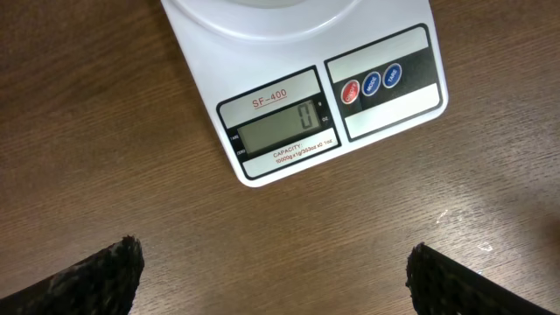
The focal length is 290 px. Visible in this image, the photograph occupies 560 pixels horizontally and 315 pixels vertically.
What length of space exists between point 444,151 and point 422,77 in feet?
0.205

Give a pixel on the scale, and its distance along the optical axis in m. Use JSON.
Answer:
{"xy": [297, 87], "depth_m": 0.180}

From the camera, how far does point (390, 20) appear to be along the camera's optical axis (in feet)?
0.573

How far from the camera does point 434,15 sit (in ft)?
0.644

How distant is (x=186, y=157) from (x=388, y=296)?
0.192m

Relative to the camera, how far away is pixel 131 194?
0.209 m

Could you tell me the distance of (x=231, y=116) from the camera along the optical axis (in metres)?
0.182

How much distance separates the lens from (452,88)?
0.670 feet

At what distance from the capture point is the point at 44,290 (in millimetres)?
62

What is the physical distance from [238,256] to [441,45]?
214mm

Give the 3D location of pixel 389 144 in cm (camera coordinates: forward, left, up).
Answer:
(20.9, -8.1, 1.0)

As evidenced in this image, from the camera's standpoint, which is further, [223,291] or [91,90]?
[223,291]

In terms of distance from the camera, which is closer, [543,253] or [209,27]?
[209,27]

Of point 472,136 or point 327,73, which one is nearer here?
point 327,73

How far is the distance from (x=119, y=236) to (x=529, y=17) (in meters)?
0.337

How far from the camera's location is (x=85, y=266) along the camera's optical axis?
73mm

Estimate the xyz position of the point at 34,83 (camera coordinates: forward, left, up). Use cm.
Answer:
(19.5, 17.1, 5.2)

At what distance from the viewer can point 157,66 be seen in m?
0.196
